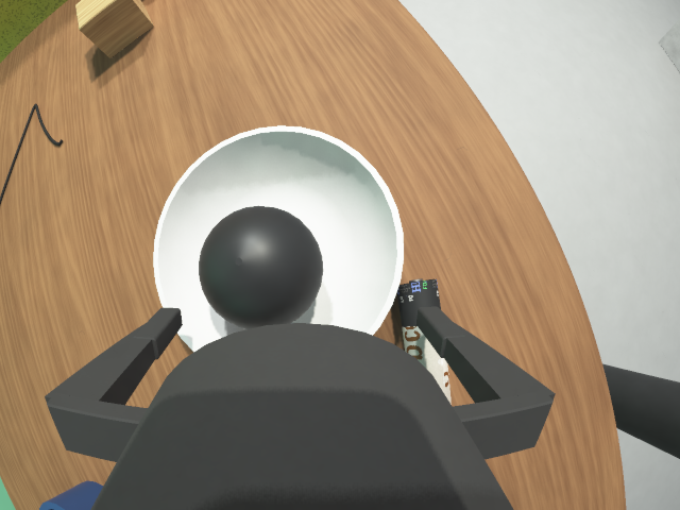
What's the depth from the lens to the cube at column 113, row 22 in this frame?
About 0.197 meters
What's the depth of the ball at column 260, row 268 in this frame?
About 0.128 meters
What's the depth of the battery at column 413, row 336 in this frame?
About 0.163 meters
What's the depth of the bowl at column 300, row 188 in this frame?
About 0.189 meters
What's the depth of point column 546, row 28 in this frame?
About 0.959 meters
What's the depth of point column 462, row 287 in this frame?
About 0.183 meters
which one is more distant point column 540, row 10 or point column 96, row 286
Point column 540, row 10
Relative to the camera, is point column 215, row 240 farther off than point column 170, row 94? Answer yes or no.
No
